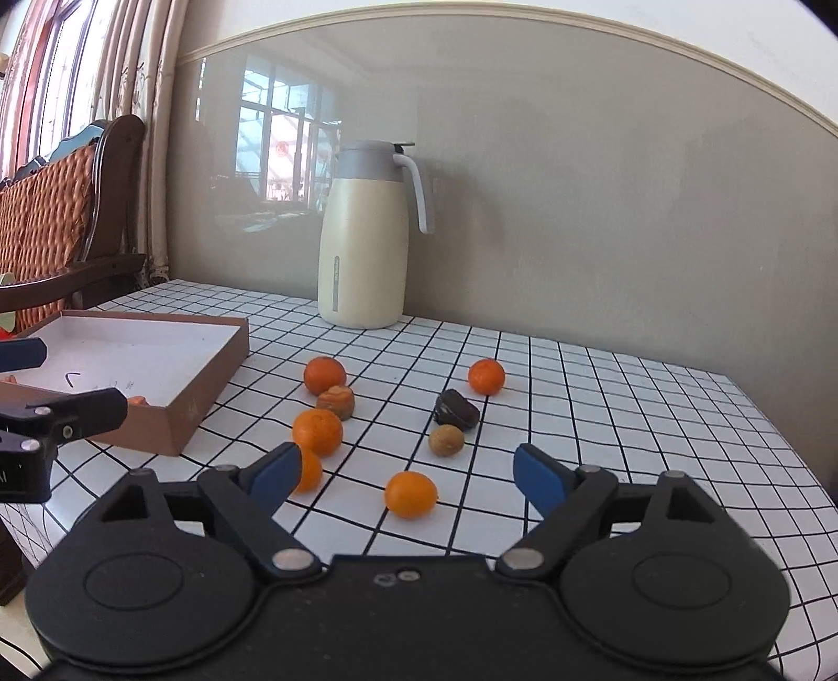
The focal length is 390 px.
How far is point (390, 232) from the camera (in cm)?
52.7
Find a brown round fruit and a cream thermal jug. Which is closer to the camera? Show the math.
Brown round fruit: at (446, 440), depth ≈ 30.1 cm
Cream thermal jug: at (362, 277), depth ≈ 53.4 cm
Comparison: 30.1 < 53.4
Answer: brown round fruit
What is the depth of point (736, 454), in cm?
31.2
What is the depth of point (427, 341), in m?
0.549
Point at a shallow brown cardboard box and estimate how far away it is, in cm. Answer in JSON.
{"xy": [167, 429], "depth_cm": 25.3}
